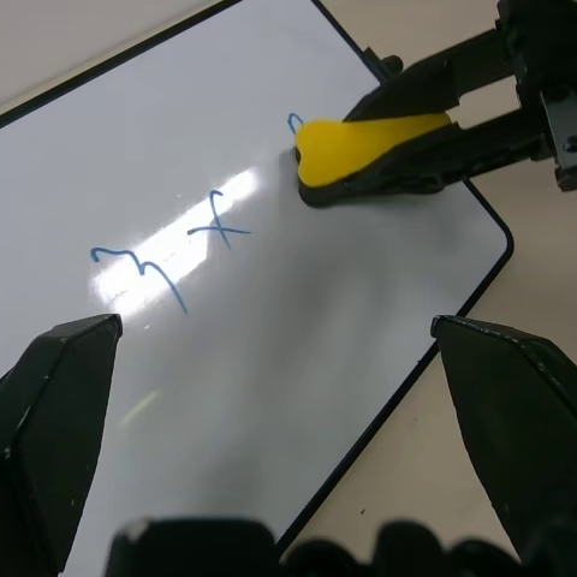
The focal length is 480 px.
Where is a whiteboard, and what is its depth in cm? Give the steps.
Pixel: (277, 331)
Opposite edges: (58, 88), (290, 536)
Size in pixels = sqrt((290 - 58)^2 + (536 - 88)^2) = 505 px
Actual size: about 20.6 cm
Distance = focal length * actual size / size in pixels = 480 * 20.6 / 505 = 19.6 cm
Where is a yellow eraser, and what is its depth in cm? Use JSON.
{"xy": [334, 149], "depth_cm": 20.5}
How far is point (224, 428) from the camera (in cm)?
18.4
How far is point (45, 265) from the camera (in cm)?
17.9
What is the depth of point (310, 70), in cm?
24.5
